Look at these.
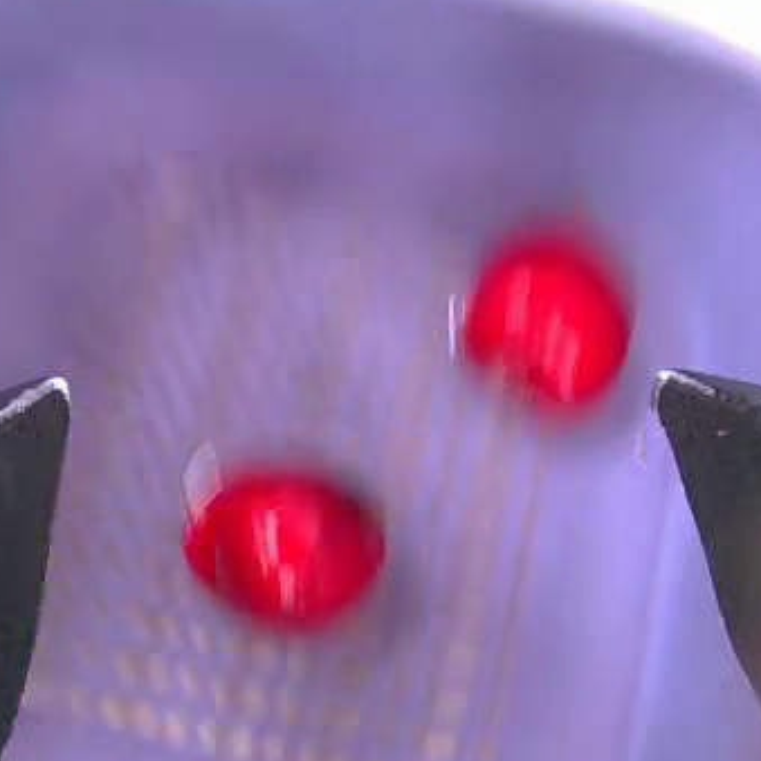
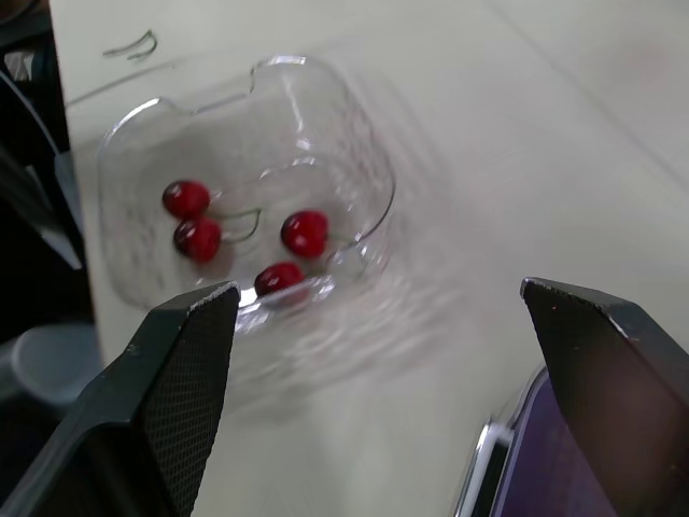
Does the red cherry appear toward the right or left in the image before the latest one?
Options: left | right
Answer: right
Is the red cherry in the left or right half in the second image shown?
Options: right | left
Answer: left
